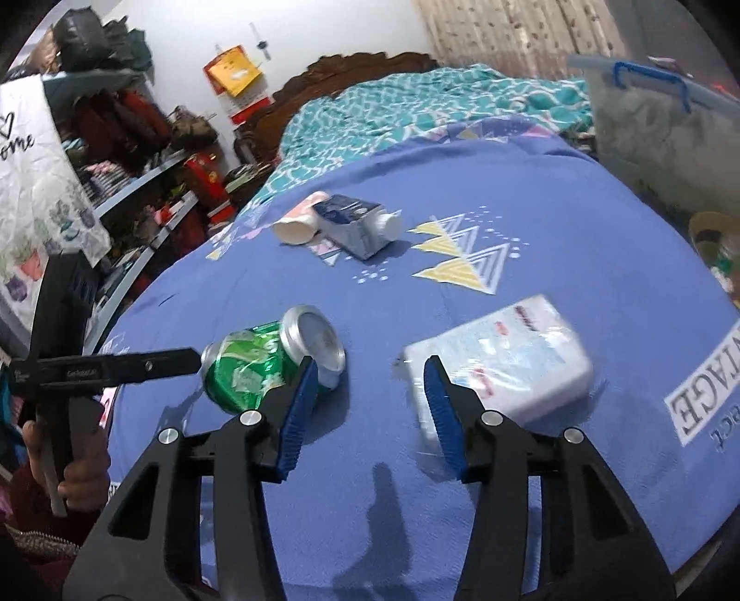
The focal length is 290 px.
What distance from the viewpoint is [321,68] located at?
1701 millimetres

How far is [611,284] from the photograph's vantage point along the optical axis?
165 mm

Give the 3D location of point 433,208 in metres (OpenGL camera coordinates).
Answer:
(0.082, 0.113, -0.344)

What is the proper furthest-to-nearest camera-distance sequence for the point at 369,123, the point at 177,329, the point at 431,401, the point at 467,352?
the point at 369,123 → the point at 177,329 → the point at 467,352 → the point at 431,401

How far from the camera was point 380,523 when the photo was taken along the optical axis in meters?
0.120

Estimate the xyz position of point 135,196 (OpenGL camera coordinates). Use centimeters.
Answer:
(-141.9, 60.8, -121.2)

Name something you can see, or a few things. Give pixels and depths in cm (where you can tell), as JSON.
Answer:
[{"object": "tissue pack", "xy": [501, 358], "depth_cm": 13.1}, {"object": "teal blanket", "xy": [416, 110]}, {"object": "cup", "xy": [298, 224], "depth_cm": 38.2}, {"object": "can", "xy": [273, 356], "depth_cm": 16.6}]

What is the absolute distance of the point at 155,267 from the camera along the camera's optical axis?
1254 millimetres

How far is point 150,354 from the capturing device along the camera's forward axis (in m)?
0.145

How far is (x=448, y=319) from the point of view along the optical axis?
0.208m

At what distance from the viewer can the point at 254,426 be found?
0.229ft

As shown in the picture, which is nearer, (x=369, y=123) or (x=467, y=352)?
(x=467, y=352)

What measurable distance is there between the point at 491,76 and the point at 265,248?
1440mm

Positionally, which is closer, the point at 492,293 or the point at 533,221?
the point at 492,293

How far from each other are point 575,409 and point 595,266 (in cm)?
13.1

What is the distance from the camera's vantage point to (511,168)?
13.98 inches

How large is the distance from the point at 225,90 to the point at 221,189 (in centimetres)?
89.6

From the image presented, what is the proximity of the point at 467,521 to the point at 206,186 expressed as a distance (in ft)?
7.513
